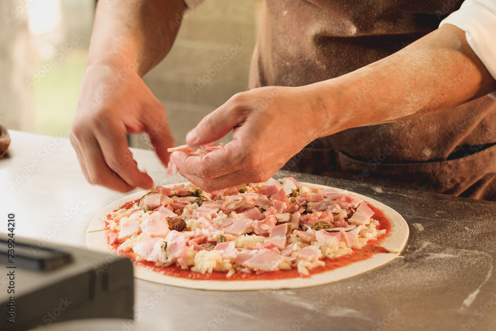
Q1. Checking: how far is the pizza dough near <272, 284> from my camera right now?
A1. Roughly 60.0 cm.

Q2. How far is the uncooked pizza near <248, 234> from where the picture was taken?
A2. Approximately 68.1 cm.

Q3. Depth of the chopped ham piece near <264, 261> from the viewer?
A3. Depth: 62.5 cm.

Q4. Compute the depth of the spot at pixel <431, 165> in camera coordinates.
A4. It's about 89.3 cm away.

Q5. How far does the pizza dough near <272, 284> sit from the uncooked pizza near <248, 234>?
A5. Estimated: 9.1 cm.

